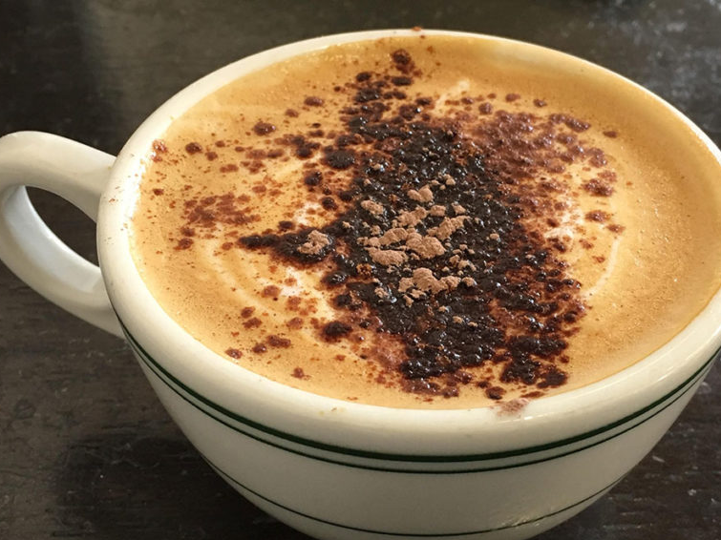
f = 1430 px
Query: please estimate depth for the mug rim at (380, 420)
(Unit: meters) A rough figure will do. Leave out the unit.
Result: 0.20
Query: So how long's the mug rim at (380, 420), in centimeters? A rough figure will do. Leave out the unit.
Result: 9
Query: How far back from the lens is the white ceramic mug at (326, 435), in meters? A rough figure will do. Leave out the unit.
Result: 0.20
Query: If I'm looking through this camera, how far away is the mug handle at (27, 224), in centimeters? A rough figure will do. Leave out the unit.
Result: 26
